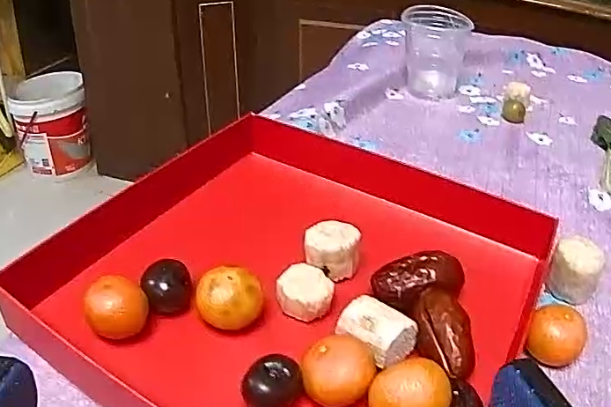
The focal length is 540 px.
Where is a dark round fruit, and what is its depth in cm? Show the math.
Position in the image: (274, 378)
Edge pixels: (252, 365), (292, 405)
Size in pixels = √((292 − 252)² + (405 − 365)²) = 57 px
Actual size ≈ 2.4 cm
Depth = focal length × actual size ÷ size in pixels = 540 × 2.4 ÷ 57 = 22.7 cm
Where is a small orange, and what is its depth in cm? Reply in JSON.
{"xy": [557, 334], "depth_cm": 23.8}
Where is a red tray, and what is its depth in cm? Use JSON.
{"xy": [239, 199], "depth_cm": 36.9}
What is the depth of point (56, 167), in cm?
191.9
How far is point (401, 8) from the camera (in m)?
1.36
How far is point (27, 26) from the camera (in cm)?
192.5
